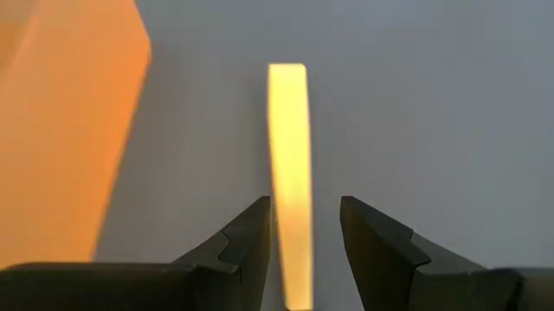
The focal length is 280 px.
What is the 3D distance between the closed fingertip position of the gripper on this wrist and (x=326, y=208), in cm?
2.4

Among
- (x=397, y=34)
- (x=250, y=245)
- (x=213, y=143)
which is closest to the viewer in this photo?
(x=250, y=245)

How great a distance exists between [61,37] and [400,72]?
0.150 metres

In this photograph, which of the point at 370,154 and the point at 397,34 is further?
the point at 397,34

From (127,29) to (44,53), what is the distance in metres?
0.047

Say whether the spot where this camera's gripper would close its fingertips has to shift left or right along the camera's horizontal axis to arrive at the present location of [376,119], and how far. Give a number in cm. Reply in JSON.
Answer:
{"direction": "right", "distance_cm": 4.0}

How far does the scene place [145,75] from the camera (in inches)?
5.81

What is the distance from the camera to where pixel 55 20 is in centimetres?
8.6

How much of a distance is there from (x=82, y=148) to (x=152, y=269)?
0.095 metres

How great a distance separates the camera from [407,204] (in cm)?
13.2

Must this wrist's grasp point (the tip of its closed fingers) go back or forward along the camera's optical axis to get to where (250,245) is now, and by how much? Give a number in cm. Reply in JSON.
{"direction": "back", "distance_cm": 4.4}

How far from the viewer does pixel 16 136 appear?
0.260ft

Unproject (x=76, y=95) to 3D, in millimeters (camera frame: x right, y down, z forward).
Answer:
(-73, -23, 100)

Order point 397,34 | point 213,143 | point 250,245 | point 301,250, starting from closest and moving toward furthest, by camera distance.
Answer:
1. point 250,245
2. point 301,250
3. point 213,143
4. point 397,34

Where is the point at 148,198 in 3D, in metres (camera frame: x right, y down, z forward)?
(-0.061, 0.019, 0.130)

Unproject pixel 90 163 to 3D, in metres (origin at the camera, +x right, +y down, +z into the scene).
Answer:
(-0.076, 0.002, 0.112)

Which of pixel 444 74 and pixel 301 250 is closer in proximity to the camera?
pixel 301 250

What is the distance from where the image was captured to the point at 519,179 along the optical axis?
0.137 m

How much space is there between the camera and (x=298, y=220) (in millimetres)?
120

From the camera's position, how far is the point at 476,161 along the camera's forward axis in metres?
0.139

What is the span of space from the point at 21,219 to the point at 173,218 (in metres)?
0.054

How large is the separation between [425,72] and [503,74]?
0.144 ft

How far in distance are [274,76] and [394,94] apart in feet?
0.214

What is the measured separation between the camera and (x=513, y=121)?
0.478 feet

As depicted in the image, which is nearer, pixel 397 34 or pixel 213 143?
pixel 213 143

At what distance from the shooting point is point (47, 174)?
91 millimetres

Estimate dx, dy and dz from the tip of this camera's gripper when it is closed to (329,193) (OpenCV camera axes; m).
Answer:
(0.013, -0.003, 0.023)
